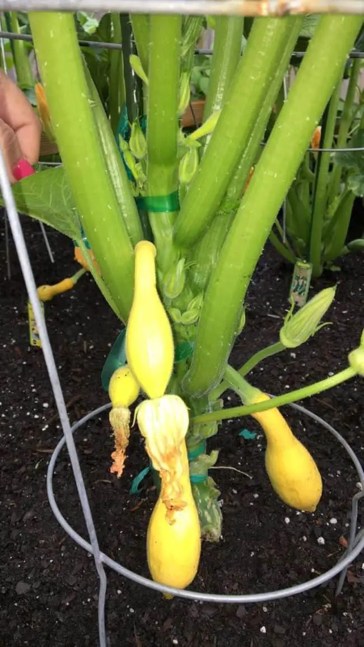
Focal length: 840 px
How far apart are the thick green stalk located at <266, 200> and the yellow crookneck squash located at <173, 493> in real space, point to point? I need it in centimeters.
24.4 centimeters.
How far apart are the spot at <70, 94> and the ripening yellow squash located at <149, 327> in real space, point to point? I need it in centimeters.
18.4 centimeters.
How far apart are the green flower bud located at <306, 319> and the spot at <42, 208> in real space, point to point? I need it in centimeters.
26.2 centimeters.
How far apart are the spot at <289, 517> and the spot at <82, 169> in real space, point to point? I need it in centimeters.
61.7 centimeters.
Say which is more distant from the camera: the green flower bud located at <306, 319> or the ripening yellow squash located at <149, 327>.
The green flower bud.
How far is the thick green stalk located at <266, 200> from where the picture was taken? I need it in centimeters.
66.0 centimeters.
